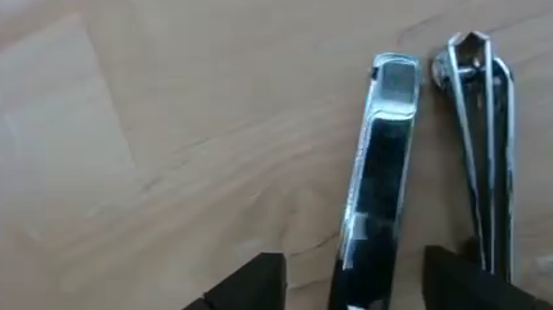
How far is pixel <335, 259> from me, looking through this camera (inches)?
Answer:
4.3 in
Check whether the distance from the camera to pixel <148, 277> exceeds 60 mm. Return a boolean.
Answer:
true
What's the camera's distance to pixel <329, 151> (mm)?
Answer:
108 mm
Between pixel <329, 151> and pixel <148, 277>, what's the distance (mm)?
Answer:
66 mm
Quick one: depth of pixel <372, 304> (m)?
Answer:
0.098 m
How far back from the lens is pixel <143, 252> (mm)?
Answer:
125 mm
